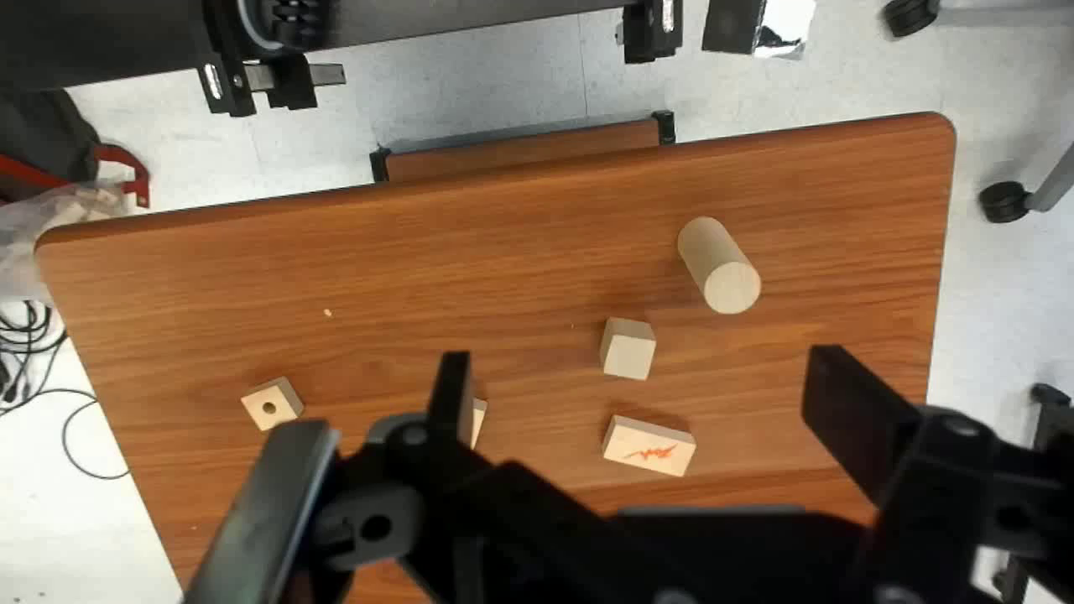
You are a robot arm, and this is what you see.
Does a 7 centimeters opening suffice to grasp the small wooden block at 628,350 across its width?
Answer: Yes.
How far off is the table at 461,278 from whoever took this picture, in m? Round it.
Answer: Roughly 0.41 meters.
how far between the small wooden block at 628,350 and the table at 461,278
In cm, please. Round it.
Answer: ~12 centimeters
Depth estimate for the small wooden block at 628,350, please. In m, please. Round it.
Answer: Looks like 0.40 meters.
